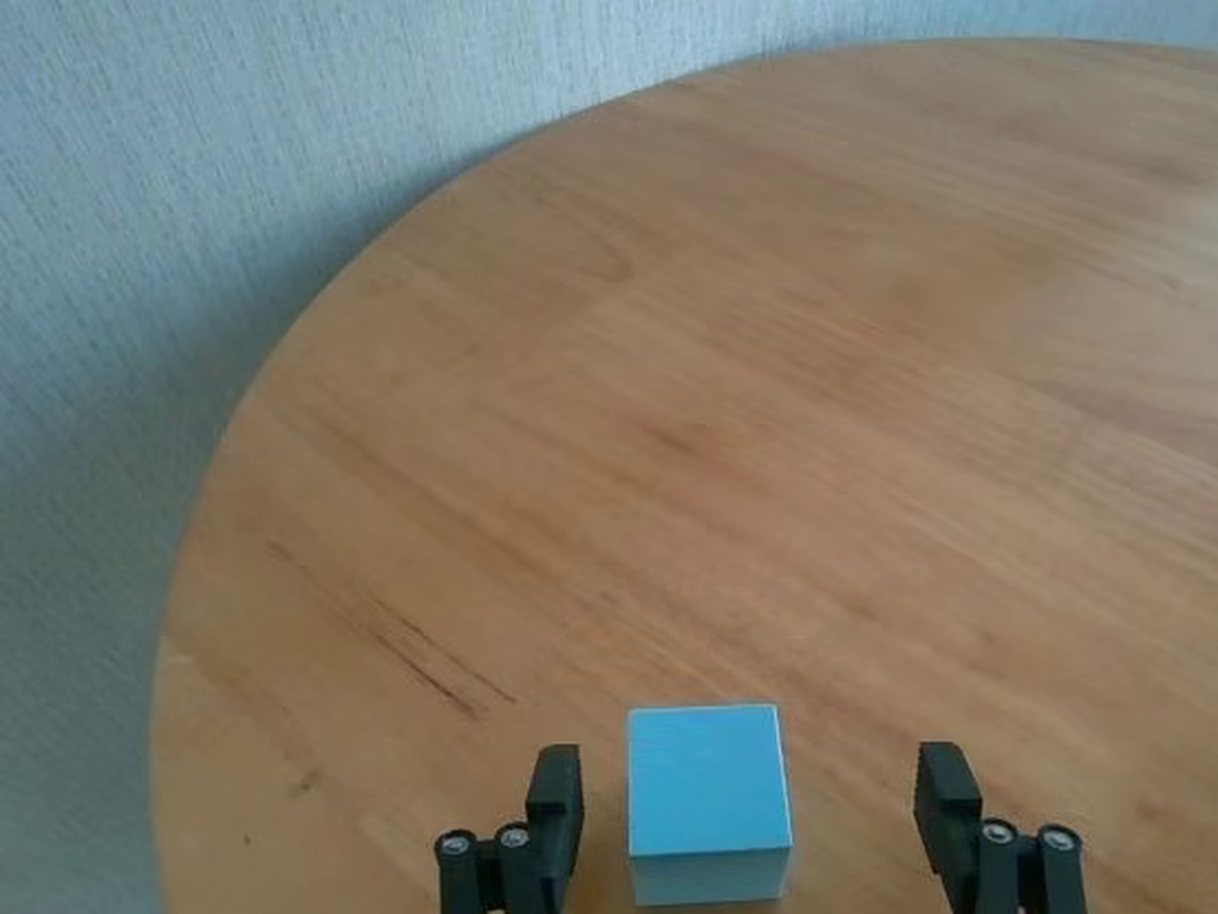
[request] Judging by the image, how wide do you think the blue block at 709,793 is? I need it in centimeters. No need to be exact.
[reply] 3 cm
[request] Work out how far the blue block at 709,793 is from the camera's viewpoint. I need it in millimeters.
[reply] 163 mm
